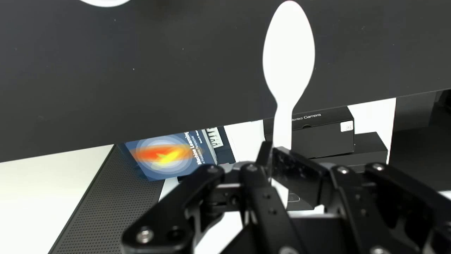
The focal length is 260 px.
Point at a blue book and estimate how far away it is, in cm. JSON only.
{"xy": [168, 156], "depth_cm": 79.8}
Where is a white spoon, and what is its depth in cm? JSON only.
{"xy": [289, 48], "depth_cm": 18.5}
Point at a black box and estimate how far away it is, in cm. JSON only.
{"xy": [323, 127], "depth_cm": 59.5}
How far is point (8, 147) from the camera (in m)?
0.49
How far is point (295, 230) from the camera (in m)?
0.08
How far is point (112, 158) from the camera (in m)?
1.11
